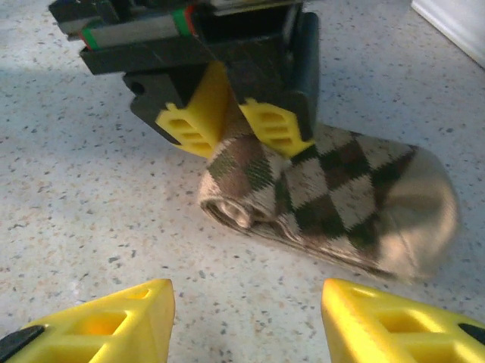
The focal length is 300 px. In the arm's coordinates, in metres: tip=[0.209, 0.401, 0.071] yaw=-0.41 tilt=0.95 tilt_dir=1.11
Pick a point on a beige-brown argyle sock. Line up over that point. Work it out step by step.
Beige-brown argyle sock: pixel (366, 203)
Going straight down, the gripper lands at: (240, 311)
Gap right in the picture ≈ 0.064 m
Gap up in the picture ≈ 0.050 m
Picture right, in the arm's axes = (cos(yaw), sin(yaw)) = (cos(-0.41), sin(-0.41)) = (0.917, -0.399)
Picture up, in the arm's axes = (-sin(yaw), cos(yaw)) = (0.399, 0.917)
Move = gap right * picture right + gap up * picture up = 0.064 * (0.917, -0.399) + 0.050 * (0.399, 0.917) = (0.079, 0.020) m
Target = tip + move = (0.209, 0.401) + (0.079, 0.020) = (0.288, 0.421) m
Distance to move = sqrt(0.079^2 + 0.020^2) = 0.081 m
Lined up to begin with (within 0.02 m)? 0.081 >= 0.02, so no
